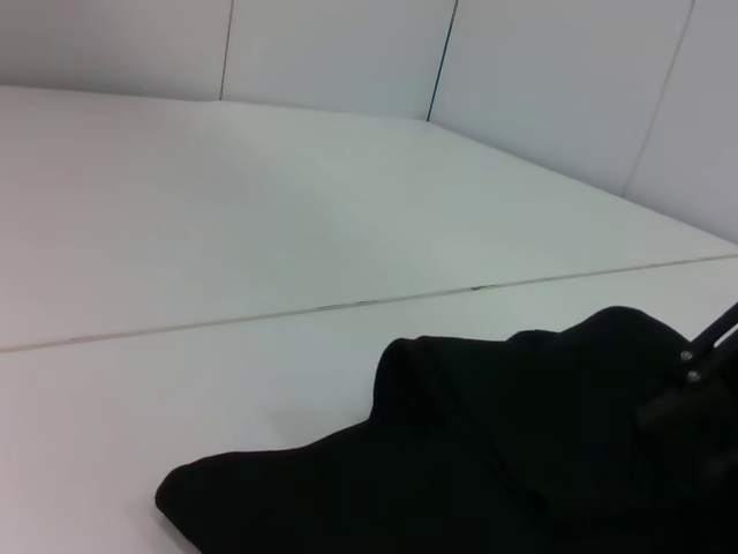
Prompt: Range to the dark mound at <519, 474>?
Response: Estimated at 11.5 in.

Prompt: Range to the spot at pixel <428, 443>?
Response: Estimated at 12.2 in.

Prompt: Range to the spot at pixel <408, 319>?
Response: Estimated at 17.5 in.

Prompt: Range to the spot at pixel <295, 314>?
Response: Estimated at 16.4 in.

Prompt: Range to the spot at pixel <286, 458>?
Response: Estimated at 11.2 in.

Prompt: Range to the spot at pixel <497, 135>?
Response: Estimated at 42.9 in.

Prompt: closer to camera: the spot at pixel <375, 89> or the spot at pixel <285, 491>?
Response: the spot at pixel <285, 491>

